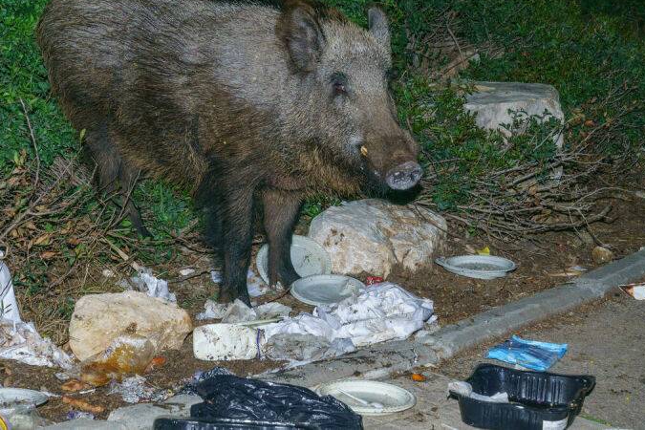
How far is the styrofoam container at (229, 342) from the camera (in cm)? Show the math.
Edge pixels: (191, 342), (259, 342)
Actual span ≈ 34.1 cm
Apparent span = 259 - 191 = 68 px
Focal length ≈ 1020 px
Distance from the camera = focal length × actual span / apparent span = 1020 × 34.1 / 68 = 511.5 cm
